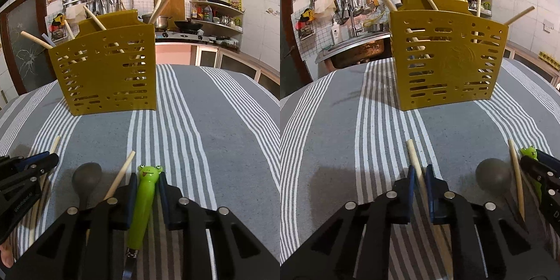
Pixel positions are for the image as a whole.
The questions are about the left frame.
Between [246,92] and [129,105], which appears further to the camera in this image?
[246,92]

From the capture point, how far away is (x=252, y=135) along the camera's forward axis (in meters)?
0.141

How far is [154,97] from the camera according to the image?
188 millimetres

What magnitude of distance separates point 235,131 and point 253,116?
7.3 centimetres

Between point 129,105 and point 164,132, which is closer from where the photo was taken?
point 164,132

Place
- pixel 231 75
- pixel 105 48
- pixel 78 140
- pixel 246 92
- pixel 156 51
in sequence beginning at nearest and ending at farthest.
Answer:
pixel 105 48
pixel 78 140
pixel 246 92
pixel 231 75
pixel 156 51

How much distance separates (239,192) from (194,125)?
10.4cm

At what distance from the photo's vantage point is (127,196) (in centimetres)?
8.3

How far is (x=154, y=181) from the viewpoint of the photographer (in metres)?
0.110

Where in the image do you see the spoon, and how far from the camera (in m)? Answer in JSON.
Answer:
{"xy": [87, 174], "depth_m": 0.132}

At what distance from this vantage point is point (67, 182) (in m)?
0.128

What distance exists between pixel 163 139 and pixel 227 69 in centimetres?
151.1

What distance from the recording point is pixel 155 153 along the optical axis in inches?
5.71

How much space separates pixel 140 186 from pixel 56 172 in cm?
10.8

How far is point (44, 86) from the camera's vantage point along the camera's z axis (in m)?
0.358

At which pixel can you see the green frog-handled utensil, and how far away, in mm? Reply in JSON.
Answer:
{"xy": [145, 194], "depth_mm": 101}

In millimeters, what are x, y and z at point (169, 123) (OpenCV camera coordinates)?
(39, -22, 175)

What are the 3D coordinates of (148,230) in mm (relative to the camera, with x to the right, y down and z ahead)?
(7, 77, 93)

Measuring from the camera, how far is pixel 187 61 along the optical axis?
1124 mm
